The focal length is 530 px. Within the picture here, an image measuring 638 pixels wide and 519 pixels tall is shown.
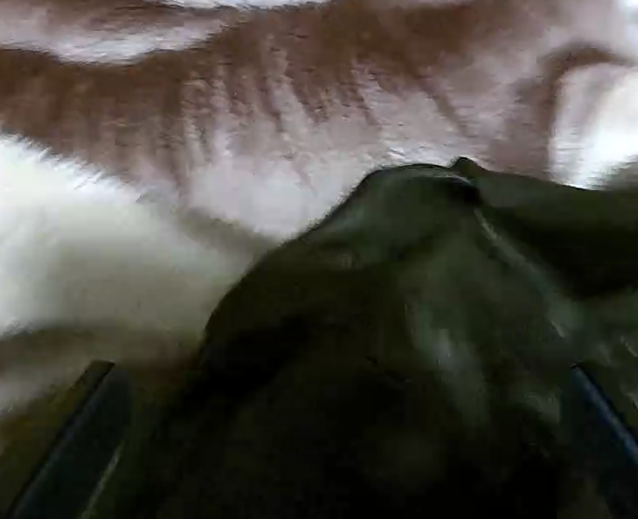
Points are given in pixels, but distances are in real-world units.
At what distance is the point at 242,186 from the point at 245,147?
0.038 feet

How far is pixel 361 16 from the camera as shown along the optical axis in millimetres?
164

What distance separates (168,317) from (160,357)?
1.2cm

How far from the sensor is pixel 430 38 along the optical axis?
169 mm

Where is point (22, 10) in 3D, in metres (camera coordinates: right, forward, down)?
(-0.092, 0.131, -0.074)

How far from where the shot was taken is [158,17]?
0.143 meters

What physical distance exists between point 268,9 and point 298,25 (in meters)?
0.011

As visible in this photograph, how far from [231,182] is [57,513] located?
0.344 ft

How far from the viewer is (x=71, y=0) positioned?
0.441ft

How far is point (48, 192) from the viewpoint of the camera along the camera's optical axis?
13.7cm

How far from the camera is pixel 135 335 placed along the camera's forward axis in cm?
14.6

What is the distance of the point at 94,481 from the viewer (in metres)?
0.088

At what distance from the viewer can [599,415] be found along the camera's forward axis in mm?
88

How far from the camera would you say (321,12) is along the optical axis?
0.528 ft

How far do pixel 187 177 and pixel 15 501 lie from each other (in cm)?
10.4

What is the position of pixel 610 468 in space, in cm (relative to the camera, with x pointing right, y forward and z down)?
(5.3, 8.2, 4.0)

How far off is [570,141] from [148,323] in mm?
157

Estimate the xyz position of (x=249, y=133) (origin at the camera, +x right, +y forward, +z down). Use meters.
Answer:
(-0.021, 0.155, -0.038)
